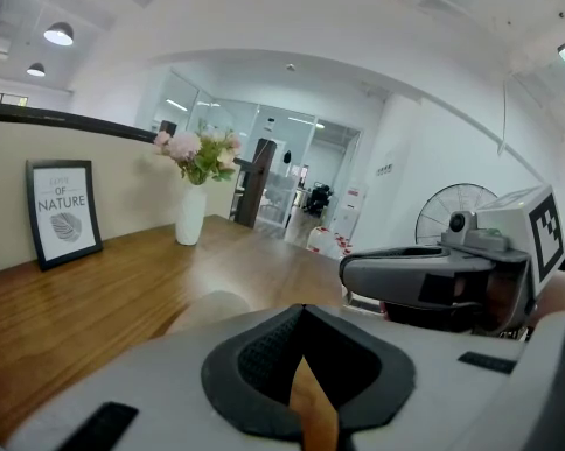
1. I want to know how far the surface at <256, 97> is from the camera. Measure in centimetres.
306.1
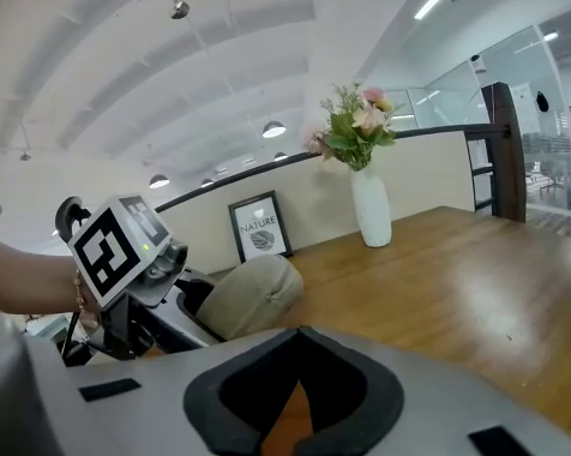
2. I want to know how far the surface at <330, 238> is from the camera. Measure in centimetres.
54.3
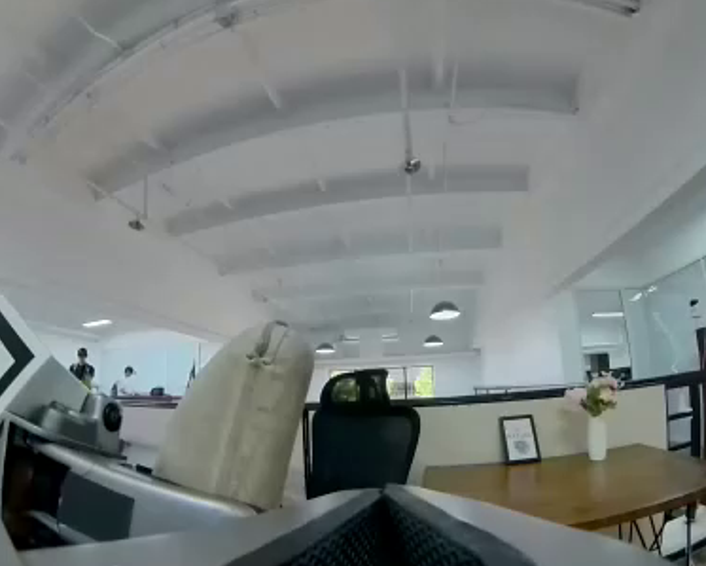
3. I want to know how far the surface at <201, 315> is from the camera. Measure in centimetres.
508.5
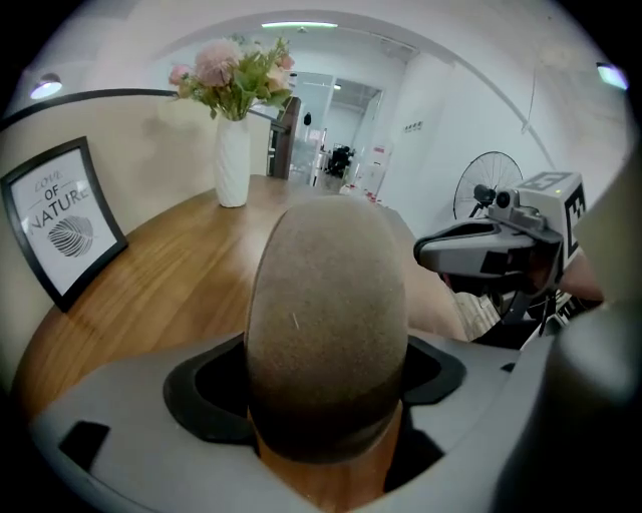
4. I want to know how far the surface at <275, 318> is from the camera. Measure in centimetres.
6.3
